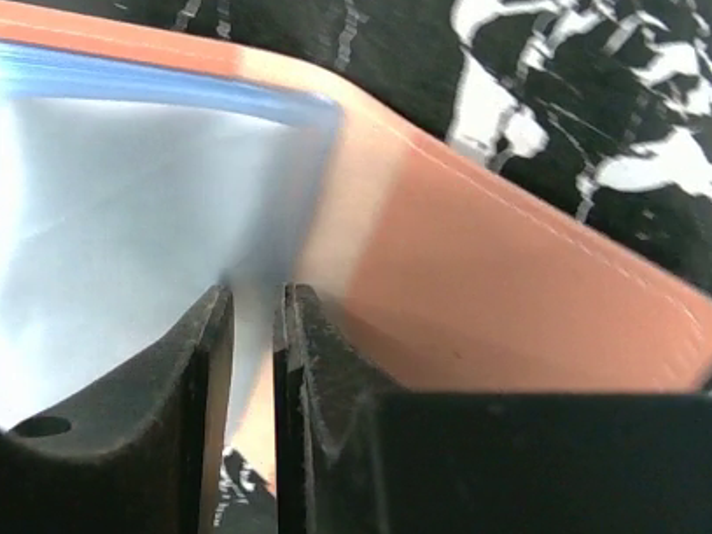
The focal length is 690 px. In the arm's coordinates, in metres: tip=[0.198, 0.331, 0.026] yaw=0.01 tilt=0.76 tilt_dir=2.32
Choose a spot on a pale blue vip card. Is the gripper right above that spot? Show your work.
Pale blue vip card: pixel (119, 186)
Spot straight below the gripper: (252, 295)
Offset right in the image ~ -0.018 m
Offset up in the image ~ 0.026 m
Image right, in the arm's axes = (cos(yaw), sin(yaw)) = (cos(0.01), sin(0.01)) = (1.000, 0.010)
Image up, in the arm's axes = (-sin(yaw), cos(yaw)) = (-0.010, 1.000)
Move = offset right * image right + offset up * image up = -0.018 * (1.000, 0.010) + 0.026 * (-0.010, 1.000) = (-0.018, 0.026) m
Goal = tip + move = (0.198, 0.331) + (-0.018, 0.026) = (0.180, 0.357) m
Distance to move = sqrt((-0.018)**2 + 0.026**2) = 0.032 m
Lined up (within 0.02 m)? 0.032 >= 0.02, so no
